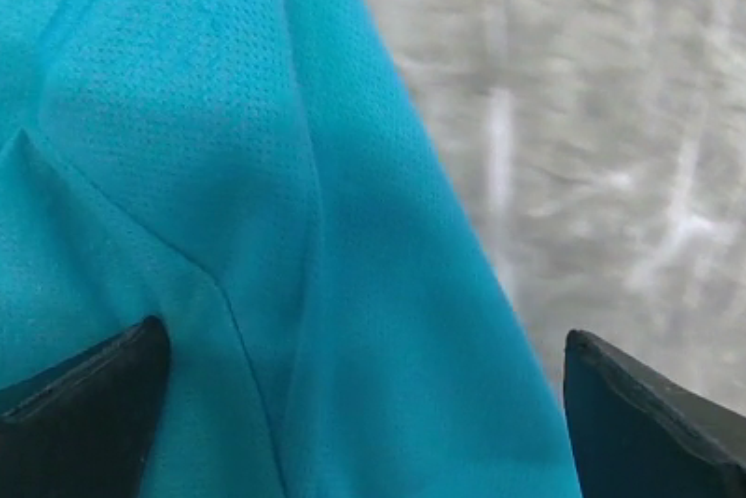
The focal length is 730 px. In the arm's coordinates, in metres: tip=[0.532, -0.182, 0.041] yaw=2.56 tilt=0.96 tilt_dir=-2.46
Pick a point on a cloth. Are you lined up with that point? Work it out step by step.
Cloth: at (362, 345)
Where the gripper would land if it went straight down: (332, 335)
Error right in the image ≈ 0.007 m
Error up in the image ≈ -0.002 m
Image right, in the arm's axes = (cos(yaw), sin(yaw)) = (cos(2.56), sin(2.56)) = (-0.836, 0.549)
Image up, in the arm's axes = (-sin(yaw), cos(yaw)) = (-0.549, -0.836)
Move = error right × image right + error up × image up = 0.007 × (-0.836, 0.549) + (-0.002) × (-0.549, -0.836) = (-0.005, 0.006) m
Goal = tip + move = (0.532, -0.182) + (-0.005, 0.006) = (0.527, -0.176) m
Distance to move = √((-0.005)² + 0.006²) = 0.008 m
Lined up (within 0.02 m)? 0.008 < 0.02, so yes
